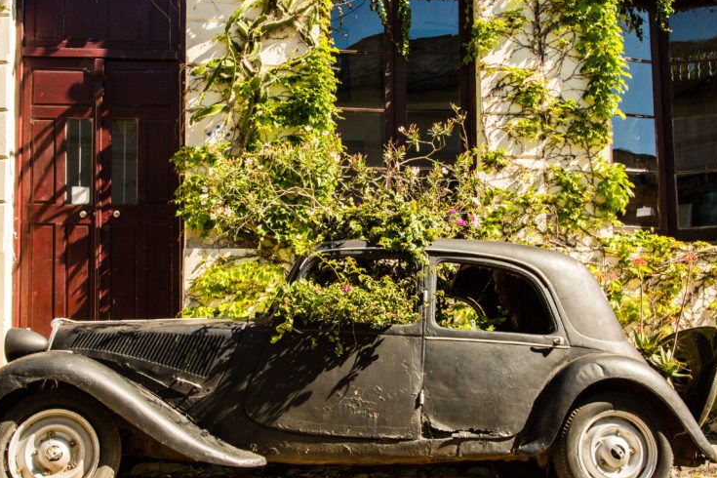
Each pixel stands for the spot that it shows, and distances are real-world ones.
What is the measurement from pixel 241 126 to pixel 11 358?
3289 mm

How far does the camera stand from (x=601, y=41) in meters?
7.79

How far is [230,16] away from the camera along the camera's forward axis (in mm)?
7656

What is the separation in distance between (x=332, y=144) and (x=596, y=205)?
2541 mm

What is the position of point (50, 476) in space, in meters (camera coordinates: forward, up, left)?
(4.53, -1.31, 1.70)

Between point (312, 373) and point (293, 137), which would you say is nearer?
point (312, 373)

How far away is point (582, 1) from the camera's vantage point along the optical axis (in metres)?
7.80

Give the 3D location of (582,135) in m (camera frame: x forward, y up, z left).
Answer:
(7.77, 0.98, -2.11)

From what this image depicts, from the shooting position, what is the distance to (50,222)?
7645 millimetres

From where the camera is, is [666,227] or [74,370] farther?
[666,227]

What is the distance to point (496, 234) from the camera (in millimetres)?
7574

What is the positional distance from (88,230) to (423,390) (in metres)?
4.24

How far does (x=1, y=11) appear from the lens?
24.7ft

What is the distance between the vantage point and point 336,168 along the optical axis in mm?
6698

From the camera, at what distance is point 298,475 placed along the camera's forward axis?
16.2ft

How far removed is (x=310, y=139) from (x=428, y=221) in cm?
272

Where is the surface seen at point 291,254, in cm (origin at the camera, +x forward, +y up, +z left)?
(752, -14, 62)

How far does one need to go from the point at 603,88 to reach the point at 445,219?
2.80 metres

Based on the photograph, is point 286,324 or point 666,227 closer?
point 286,324

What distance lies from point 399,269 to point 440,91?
3.73m

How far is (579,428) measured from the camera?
4709 mm
